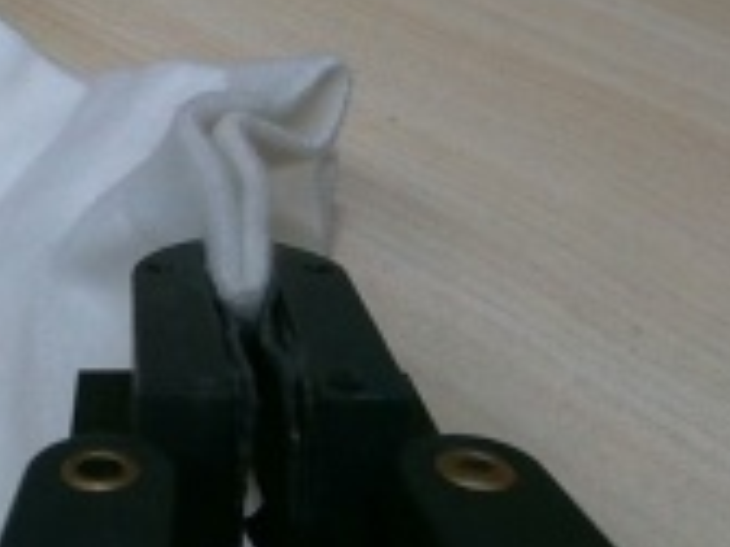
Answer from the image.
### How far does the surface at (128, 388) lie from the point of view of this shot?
8.4cm

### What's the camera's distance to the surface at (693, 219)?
17.0cm

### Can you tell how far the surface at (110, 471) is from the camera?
6.9cm

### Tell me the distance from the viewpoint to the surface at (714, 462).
15.1cm

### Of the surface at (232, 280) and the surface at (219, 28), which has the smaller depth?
The surface at (232, 280)

